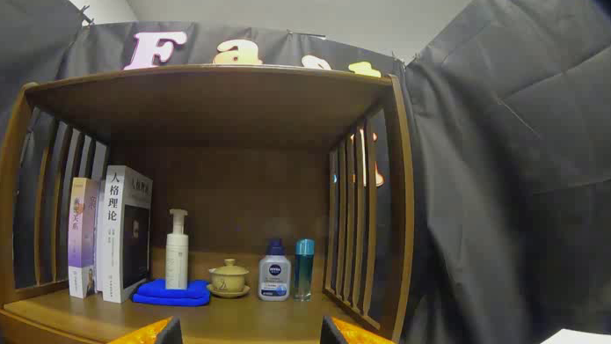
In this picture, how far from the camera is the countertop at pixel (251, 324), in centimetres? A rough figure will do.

The camera sees the countertop at pixel (251, 324) at a depth of 36 centimetres.

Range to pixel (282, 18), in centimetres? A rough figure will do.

In this image, the depth of pixel (282, 18) is roughly 266 centimetres.

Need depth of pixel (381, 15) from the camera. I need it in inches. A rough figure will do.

Pixel (381, 15) appears at a camera distance of 99 inches.

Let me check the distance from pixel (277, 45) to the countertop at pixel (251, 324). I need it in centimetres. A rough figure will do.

The estimated distance from the countertop at pixel (251, 324) to pixel (277, 45) is 160 centimetres.

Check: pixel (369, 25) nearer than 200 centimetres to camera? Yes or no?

No

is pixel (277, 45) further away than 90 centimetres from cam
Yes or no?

Yes

